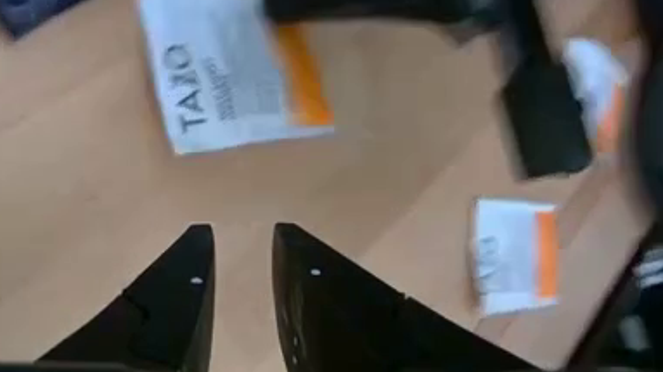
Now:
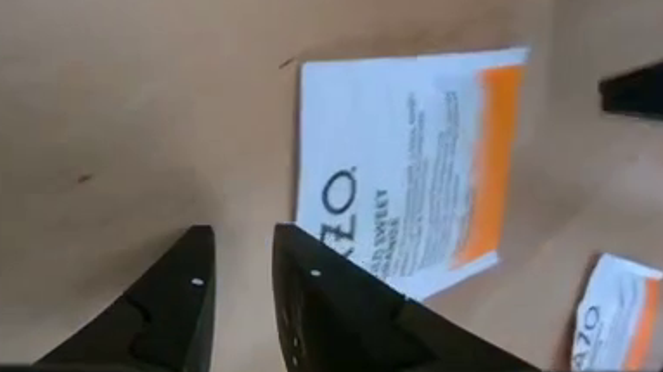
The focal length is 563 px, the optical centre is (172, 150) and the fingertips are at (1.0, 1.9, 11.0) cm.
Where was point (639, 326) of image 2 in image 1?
[541, 249]
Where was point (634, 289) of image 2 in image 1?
[525, 225]
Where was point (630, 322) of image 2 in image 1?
[531, 248]
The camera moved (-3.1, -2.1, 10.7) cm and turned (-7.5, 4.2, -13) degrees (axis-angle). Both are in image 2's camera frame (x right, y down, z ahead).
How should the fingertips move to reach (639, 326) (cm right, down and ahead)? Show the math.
Match in image 1: (541, 249)
Lens distortion: small
With the camera's turn undone = (541, 249) rotated by (7.5, -4.2, 13) degrees = (456, 243)
Disparity in x = 456 - 639 = -183 px
Pixels from centre = 456 - 172 = 284 px
Depth = (focal length * move right - pixels from centre * move ahead) / disparity = (563 * (-3.1) - 284 * 10.7) / (-183) = (-1745.3 - 3038.8) / (-183) = -4784.1 / (-183) = 26.1 cm
Right of the camera ≈ 22.0 cm
Down from the camera ≈ 8.3 cm
Offset = (right, down, depth) - fingertips = (22.0, 8.3, 26.1) - (1.0, 1.9, 11.0) = (21.0, 6.4, 15.1) cm
Between the fingers? no
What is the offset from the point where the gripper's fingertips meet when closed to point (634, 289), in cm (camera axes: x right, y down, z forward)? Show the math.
Match in image 1: (525, 225)
Lens distortion: small
With the camera's turn undone = (525, 225) rotated by (7.5, -4.2, 13) degrees = (449, 218)
Disparity in x = 449 - 634 = -185 px
Pixels from centre = 449 - 172 = 277 px
Depth = (focal length * move right - pixels from centre * move ahead) / disparity = (563 * (-3.1) - 277 * 10.7) / (-185) = (-1745.3 - 2963.9) / (-185) = -4709.2 / (-185) = 25.5 cm
Right of the camera ≈ 21.2 cm
Down from the camera ≈ 6.4 cm
Offset = (right, down, depth) - fingertips = (21.2, 6.4, 25.5) - (1.0, 1.9, 11.0) = (20.2, 4.5, 14.5) cm
Between the fingers? no
